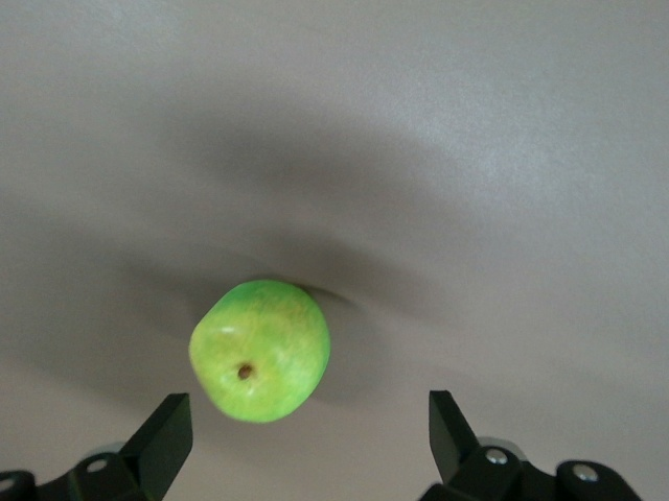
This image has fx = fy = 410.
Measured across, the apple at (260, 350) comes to 80 millimeters.
